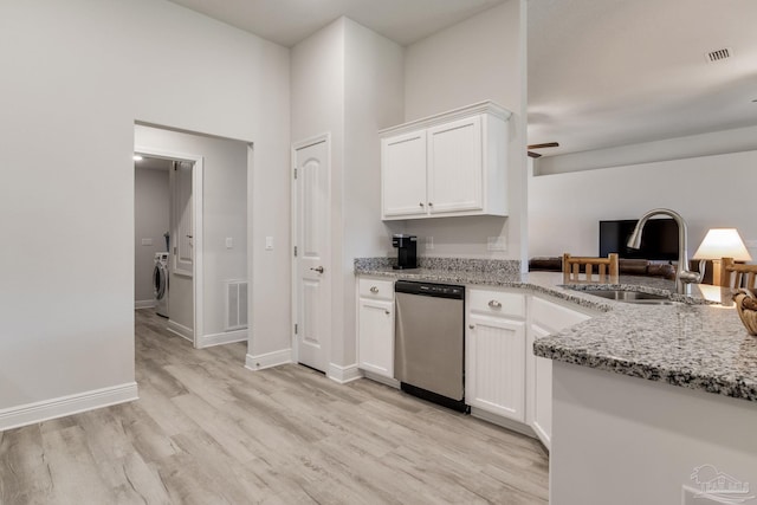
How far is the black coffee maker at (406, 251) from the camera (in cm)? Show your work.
Edge pixels: (404, 234), (404, 269)
Real size ≈ 31.0 cm
Size in pixels = 269 - 234 = 35 px
Focal length ≈ 400 px
Depth = focal length * real size / size in pixels = 400 * 31.0 / 35 = 354.3 cm
